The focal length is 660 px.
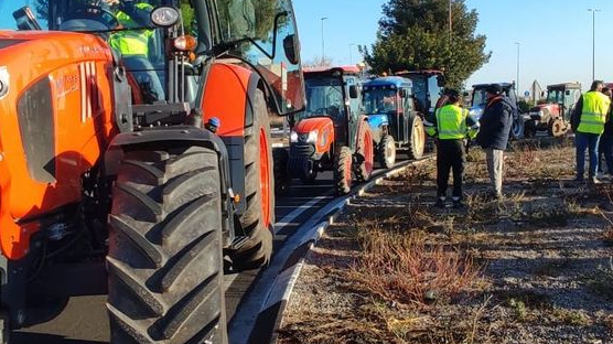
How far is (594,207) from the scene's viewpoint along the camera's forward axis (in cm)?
814

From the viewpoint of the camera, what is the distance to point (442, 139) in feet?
29.9

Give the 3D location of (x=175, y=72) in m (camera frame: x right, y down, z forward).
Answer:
(-0.86, -0.66, 4.33)

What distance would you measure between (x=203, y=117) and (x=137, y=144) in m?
1.32

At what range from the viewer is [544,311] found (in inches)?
179

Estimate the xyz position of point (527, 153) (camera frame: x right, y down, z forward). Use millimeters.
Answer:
(5421, -453, 15933)

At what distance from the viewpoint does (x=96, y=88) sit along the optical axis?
3.73 meters

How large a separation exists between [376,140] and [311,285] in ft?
33.9

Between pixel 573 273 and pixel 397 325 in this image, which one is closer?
pixel 397 325

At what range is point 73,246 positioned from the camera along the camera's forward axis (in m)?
3.62

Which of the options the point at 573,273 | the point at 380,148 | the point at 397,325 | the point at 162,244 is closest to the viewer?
the point at 162,244

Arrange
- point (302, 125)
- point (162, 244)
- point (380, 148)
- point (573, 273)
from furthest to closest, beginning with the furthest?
point (380, 148), point (302, 125), point (573, 273), point (162, 244)

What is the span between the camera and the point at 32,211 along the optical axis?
125 inches

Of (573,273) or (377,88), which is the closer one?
(573,273)

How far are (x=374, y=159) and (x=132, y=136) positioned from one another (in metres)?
12.8

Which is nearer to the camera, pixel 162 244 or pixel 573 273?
pixel 162 244

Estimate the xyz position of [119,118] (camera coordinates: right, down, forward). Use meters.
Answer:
(-1.09, -0.31, 3.85)

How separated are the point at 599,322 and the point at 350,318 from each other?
5.42ft

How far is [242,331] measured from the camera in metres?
4.61

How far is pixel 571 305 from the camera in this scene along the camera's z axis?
4659 millimetres

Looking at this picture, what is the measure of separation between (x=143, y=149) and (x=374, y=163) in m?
13.1

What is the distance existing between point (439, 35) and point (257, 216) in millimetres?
29301

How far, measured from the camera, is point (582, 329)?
4.21 metres
